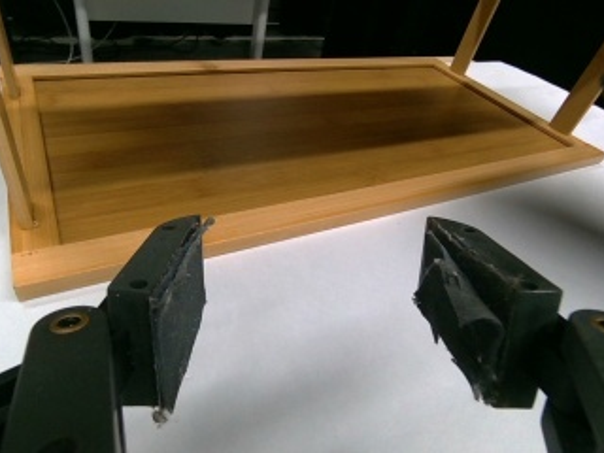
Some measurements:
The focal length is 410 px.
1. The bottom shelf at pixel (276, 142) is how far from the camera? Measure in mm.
296 millimeters
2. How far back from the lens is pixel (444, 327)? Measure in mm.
89 millimeters
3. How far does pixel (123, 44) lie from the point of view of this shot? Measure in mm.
1972 millimeters
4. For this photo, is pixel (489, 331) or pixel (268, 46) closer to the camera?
pixel (489, 331)
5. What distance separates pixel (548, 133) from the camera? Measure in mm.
404 millimeters
